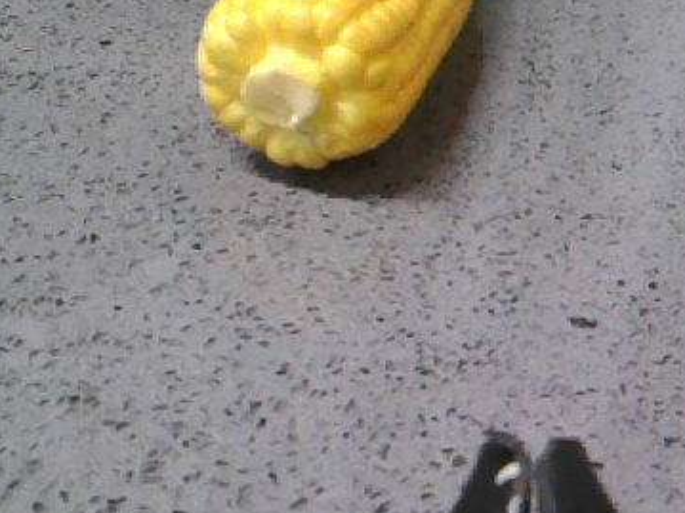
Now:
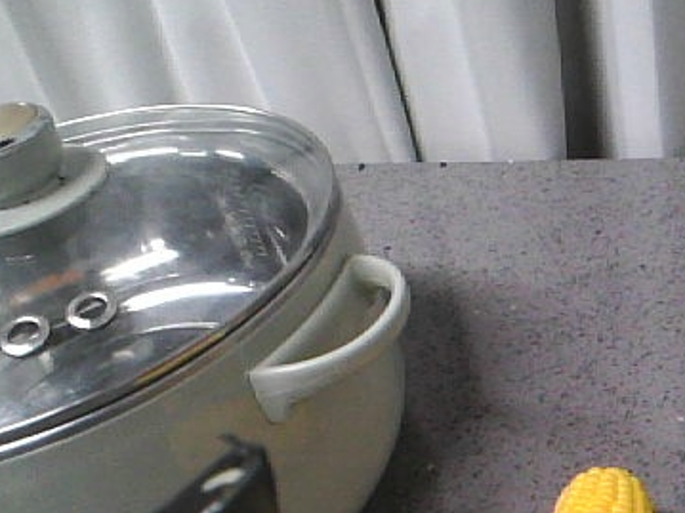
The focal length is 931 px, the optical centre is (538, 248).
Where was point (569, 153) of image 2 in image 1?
out of view
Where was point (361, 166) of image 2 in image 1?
out of view
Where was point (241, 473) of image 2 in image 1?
on the gripper
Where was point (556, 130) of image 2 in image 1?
out of view
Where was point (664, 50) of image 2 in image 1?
out of view
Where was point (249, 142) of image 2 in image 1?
out of view
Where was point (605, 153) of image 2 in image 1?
out of view
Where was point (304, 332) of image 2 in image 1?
out of view
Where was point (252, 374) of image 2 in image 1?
out of view
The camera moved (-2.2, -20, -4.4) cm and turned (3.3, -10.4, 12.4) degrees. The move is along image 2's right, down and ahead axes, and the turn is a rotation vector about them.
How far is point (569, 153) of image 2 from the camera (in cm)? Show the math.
In image 1: out of view, so can't triangulate
Estimated depth ≈ 69.6 cm
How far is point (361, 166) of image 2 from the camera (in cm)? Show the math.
In image 1: out of view, so can't triangulate
Estimated depth ≈ 70.3 cm
